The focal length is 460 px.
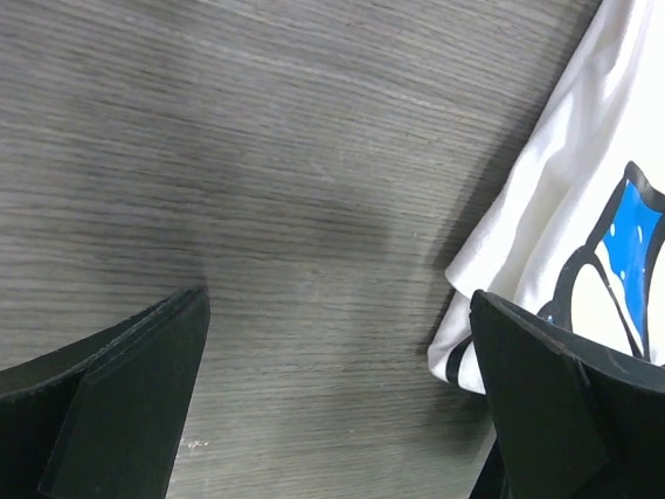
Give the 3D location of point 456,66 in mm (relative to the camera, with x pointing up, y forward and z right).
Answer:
(65, 159, 44)

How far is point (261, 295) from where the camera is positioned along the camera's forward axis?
0.163 m

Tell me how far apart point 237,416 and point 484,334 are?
100 millimetres

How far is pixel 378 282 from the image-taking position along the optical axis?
0.179m

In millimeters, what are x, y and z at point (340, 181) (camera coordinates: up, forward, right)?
(23, 159, 3)

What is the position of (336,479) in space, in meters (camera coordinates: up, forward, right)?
(-0.105, 0.209, 0.002)

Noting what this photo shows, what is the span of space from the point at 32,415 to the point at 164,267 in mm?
82

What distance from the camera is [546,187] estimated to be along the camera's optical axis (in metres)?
0.167

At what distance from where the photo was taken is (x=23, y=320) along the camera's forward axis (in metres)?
0.137

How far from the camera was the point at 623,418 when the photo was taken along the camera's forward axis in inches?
2.65

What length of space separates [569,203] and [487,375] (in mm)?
72

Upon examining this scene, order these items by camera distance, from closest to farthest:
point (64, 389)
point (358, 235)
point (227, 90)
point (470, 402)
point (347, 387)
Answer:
point (64, 389) < point (227, 90) < point (358, 235) < point (347, 387) < point (470, 402)

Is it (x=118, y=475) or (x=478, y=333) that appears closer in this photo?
(x=118, y=475)

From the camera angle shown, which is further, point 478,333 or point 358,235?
point 358,235

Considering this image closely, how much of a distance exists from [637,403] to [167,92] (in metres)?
0.130

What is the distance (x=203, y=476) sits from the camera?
7.12 inches

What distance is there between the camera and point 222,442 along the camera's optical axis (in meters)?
0.178

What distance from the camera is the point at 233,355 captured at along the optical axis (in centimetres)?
16.7

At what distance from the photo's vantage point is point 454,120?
16.7 centimetres

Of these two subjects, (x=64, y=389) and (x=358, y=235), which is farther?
(x=358, y=235)

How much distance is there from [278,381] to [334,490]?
0.072 meters

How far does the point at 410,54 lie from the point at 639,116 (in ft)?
0.277

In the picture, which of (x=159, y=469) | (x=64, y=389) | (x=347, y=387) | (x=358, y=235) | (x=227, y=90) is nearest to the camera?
(x=64, y=389)
